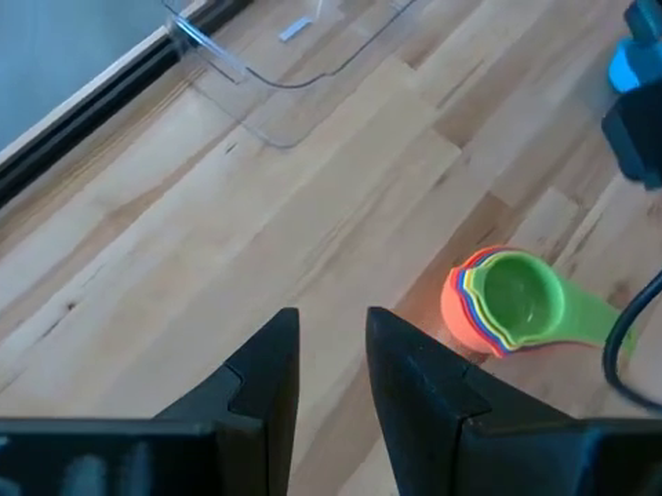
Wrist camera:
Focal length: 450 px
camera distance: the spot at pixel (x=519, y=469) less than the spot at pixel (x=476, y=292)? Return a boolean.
true
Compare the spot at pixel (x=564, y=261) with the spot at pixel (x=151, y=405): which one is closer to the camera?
the spot at pixel (x=151, y=405)
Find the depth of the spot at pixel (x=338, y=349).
37.7 centimetres
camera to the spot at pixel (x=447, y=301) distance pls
37.1 centimetres
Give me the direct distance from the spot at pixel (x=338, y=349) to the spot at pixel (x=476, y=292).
12.0 centimetres
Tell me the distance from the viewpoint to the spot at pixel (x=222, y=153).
41.8 centimetres
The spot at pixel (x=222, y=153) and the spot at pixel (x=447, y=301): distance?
24.2 centimetres
